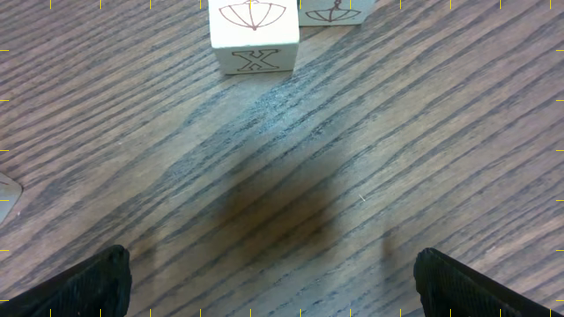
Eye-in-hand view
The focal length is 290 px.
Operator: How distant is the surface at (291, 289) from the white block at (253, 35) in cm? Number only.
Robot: 10.1
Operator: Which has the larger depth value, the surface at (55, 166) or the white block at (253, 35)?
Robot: surface at (55, 166)
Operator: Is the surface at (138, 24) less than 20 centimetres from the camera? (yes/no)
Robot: Yes.
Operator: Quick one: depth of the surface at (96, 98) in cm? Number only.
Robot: 12.1
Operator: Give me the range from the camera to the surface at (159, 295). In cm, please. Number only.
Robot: 11.9
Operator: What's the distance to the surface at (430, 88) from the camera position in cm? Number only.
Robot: 12.6
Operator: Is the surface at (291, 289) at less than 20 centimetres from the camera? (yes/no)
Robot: Yes.
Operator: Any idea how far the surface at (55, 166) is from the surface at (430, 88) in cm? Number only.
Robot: 16.5
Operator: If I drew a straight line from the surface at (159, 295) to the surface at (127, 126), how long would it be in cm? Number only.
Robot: 7.3
